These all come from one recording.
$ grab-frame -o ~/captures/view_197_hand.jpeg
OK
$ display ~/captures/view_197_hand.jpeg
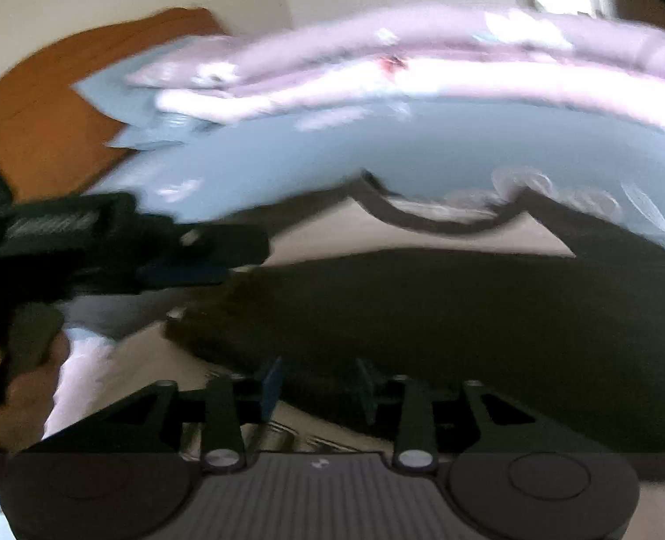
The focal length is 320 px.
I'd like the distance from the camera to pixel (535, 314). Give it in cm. ~16.8 centimeters.
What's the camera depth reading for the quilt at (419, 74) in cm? ~53.4 centimeters.
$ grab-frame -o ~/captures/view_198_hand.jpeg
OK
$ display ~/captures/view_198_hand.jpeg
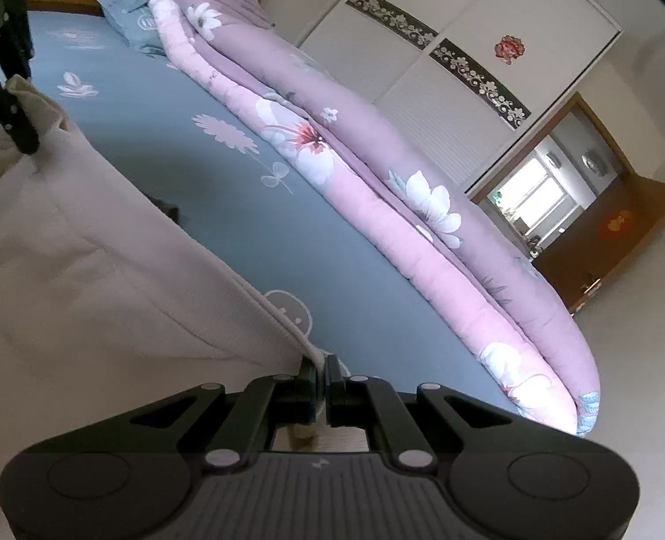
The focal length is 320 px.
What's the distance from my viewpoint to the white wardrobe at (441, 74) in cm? ~178.0 centimeters.
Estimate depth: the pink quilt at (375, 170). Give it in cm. ~60.9 centimeters.
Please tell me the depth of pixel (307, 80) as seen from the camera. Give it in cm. ~60.1 centimeters.
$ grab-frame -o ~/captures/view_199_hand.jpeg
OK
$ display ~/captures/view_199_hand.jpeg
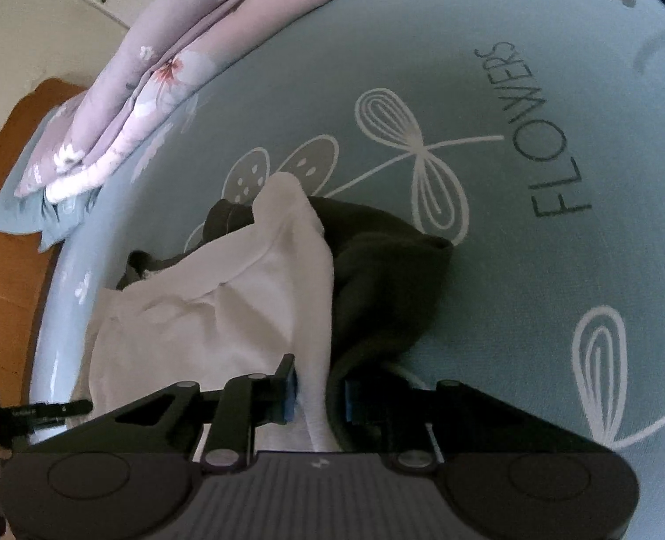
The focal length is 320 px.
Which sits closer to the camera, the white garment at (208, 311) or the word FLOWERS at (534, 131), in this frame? The word FLOWERS.
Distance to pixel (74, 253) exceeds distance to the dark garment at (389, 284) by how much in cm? ~61.5 centimeters.
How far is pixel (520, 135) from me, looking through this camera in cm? ~13.9 centimeters.
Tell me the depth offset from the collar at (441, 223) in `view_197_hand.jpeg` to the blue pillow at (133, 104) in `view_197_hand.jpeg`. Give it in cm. ~58.4 centimeters.
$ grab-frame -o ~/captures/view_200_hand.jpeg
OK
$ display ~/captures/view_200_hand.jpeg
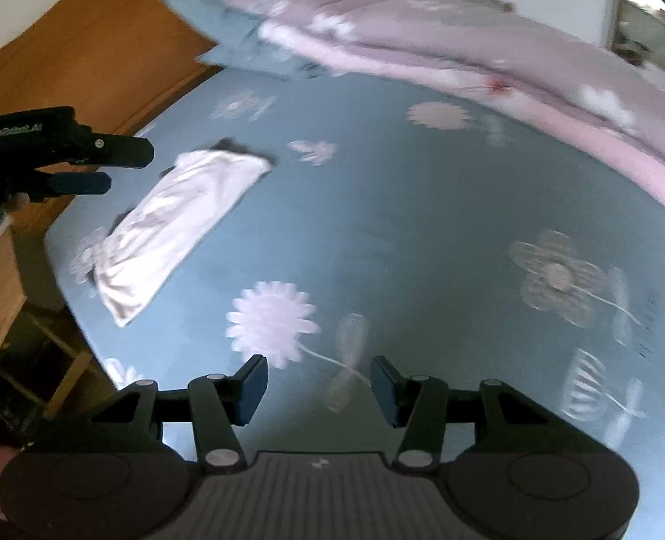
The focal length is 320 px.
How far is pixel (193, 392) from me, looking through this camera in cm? ~8.2 centimeters.
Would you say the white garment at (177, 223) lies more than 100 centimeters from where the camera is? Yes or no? No.
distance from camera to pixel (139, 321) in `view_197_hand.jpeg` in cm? ~28.0 centimeters.
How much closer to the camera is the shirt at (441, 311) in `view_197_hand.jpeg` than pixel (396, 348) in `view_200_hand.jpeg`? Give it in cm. 20.0 centimeters.
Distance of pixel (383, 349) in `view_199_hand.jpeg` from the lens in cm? ~12.2 centimeters.
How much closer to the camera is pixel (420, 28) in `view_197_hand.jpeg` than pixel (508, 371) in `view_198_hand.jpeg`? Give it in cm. 10.3 centimeters.
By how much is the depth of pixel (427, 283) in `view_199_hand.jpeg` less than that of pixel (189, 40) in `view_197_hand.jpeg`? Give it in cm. 96.6 centimeters.
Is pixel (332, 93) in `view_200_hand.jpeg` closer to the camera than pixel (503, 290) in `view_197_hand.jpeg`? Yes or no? No.
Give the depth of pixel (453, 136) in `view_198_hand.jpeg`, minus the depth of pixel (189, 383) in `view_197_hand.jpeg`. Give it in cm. 168.2 centimeters.
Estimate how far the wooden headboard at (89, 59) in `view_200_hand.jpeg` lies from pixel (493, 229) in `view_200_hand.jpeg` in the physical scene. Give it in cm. ~121.2 centimeters.
